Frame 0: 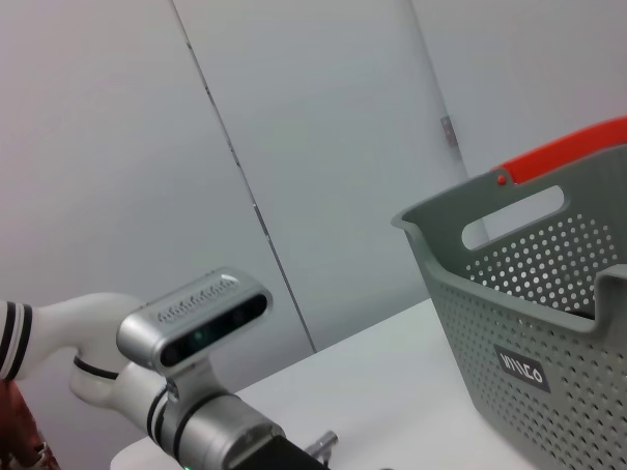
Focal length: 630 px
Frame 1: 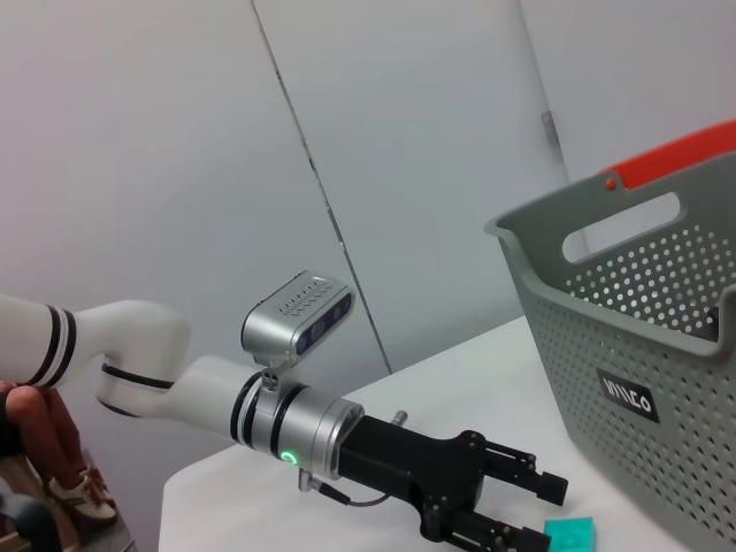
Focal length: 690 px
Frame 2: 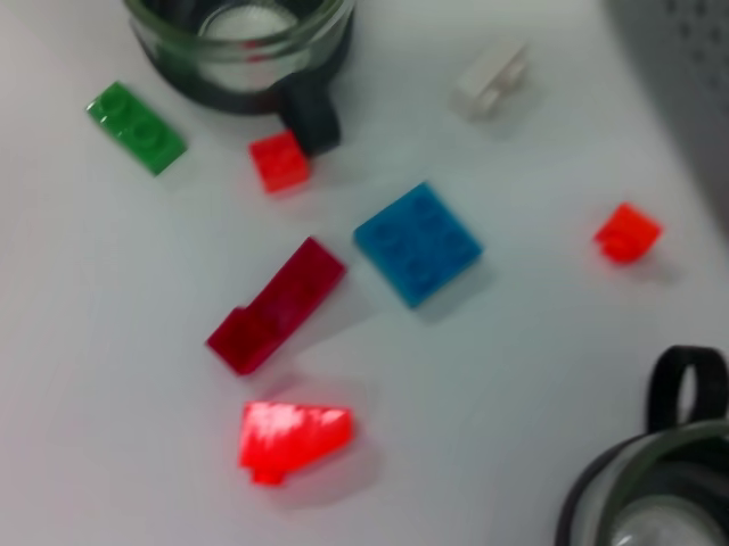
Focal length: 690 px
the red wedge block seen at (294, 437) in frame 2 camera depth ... 205 millimeters.
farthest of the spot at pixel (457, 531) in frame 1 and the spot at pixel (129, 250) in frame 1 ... The spot at pixel (129, 250) in frame 1.
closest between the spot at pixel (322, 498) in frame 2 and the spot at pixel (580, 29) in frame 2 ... The spot at pixel (322, 498) in frame 2.
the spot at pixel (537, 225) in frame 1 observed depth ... 574 millimeters.
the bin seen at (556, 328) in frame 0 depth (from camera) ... 351 millimeters.
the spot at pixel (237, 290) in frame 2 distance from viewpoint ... 231 millimeters.
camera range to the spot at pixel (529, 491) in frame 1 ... 547 millimeters.
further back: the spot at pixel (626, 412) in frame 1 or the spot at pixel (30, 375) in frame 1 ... The spot at pixel (30, 375) in frame 1.
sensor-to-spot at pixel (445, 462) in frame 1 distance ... 490 millimeters.
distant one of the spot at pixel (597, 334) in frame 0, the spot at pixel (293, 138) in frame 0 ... The spot at pixel (293, 138) in frame 0.
